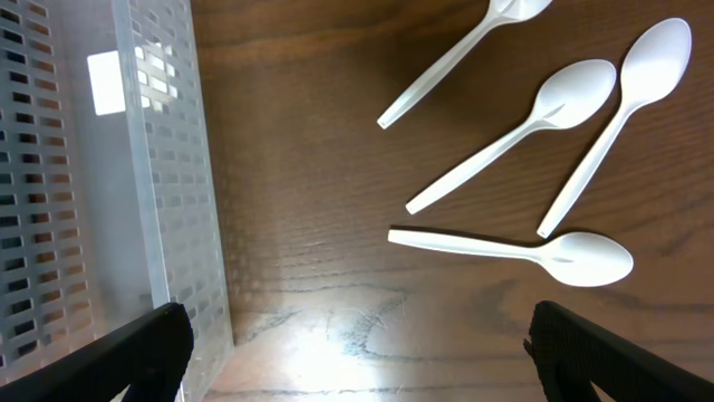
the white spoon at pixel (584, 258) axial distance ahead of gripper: 13.6 cm.
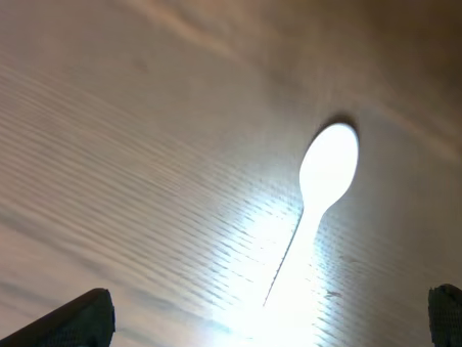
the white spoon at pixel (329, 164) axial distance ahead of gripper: 13.1 cm.
